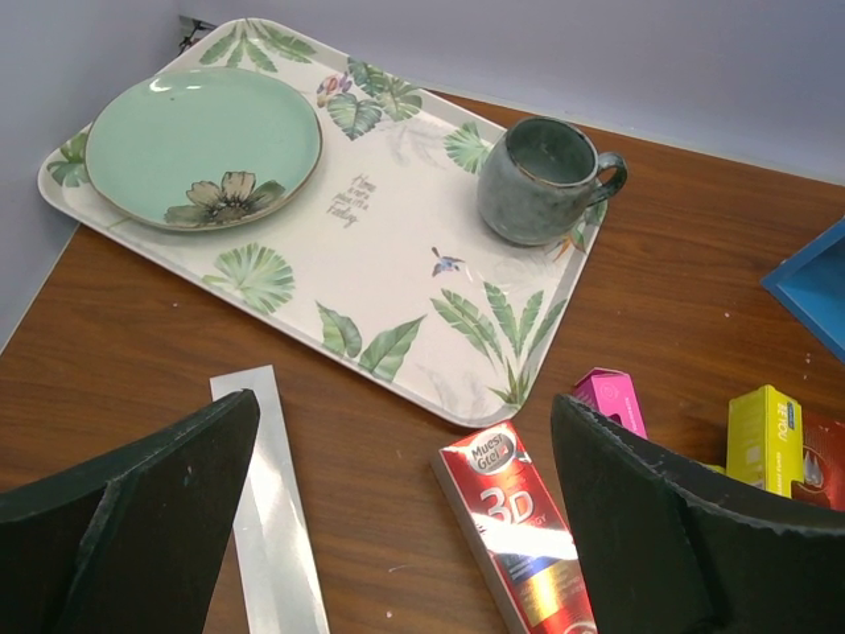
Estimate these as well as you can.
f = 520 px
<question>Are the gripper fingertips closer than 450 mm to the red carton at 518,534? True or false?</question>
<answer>true</answer>
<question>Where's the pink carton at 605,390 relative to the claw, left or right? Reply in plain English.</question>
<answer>The side of the gripper that the pink carton at 605,390 is on is the right.</answer>
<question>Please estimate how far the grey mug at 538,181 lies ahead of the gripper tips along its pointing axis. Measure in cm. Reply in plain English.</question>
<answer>The approach-axis offset between the TCP and the grey mug at 538,181 is 26.4 cm.</answer>
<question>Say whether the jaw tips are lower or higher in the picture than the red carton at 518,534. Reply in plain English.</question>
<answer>The jaw tips are higher in the picture.</answer>
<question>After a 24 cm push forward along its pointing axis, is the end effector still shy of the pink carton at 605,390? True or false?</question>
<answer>false</answer>
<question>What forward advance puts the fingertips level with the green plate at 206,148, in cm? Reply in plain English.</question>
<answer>Only counting the approach direction, the green plate at 206,148 is forward of the fingertip plane by 34.5 cm.</answer>
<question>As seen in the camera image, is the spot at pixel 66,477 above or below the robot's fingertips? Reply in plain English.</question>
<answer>In the camera image, the spot at pixel 66,477 is below the robot's fingertips.</answer>
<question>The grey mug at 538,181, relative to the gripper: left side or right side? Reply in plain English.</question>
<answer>With the gripper as reference, the grey mug at 538,181 sits to the right.</answer>
